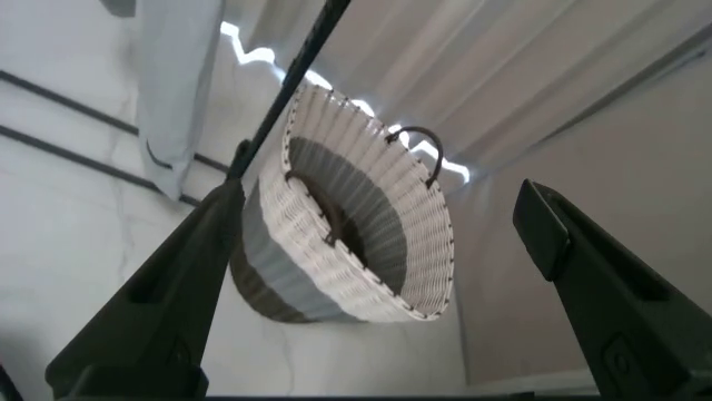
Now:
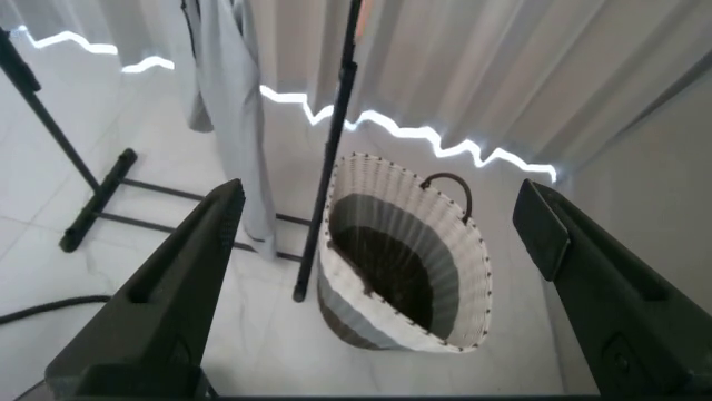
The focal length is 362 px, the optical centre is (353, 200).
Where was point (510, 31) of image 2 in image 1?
[472, 19]
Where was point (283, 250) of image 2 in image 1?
[187, 191]
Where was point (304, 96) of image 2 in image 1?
[235, 29]
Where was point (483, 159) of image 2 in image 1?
[410, 148]
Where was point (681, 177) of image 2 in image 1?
[590, 185]
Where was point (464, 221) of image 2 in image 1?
[428, 183]
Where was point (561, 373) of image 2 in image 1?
[465, 364]
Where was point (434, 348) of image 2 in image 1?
[392, 314]
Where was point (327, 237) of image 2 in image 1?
[286, 167]
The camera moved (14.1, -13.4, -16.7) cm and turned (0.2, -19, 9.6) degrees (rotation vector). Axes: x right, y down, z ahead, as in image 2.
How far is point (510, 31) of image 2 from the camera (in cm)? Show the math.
Match in image 1: (472, 19)
Lens distortion: small
Corrected for the turn = (472, 19) rotated by (-0.2, 19, -9.6) degrees = (586, -42)
Parallax in x = 586 - 510 = 76 px
Pixels from centre = 586 - 353 = 233 px
Depth = (focal length × move right - pixels from centre × move ahead) / parallax = (362 × 14.1 - 233 × (-16.7)) / 76 = (5104.2 - (-3891.1)) / 76 = 8995.3 / 76 = 118.4 cm
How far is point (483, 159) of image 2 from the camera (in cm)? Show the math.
Match in image 1: (410, 148)
Lens distortion: small
Corrected for the turn = (410, 148) rotated by (-0.2, 19, -9.6) degrees = (533, 123)
Parallax in x = 533 - 483 = 50 px
Pixels from centre = 533 - 353 = 180 px
Depth = (focal length × move right - pixels from centre × move ahead) / parallax = (362 × 14.1 - 180 × (-16.7)) / 50 = (5104.2 - (-3006)) / 50 = 8110.2 / 50 = 162.2 cm
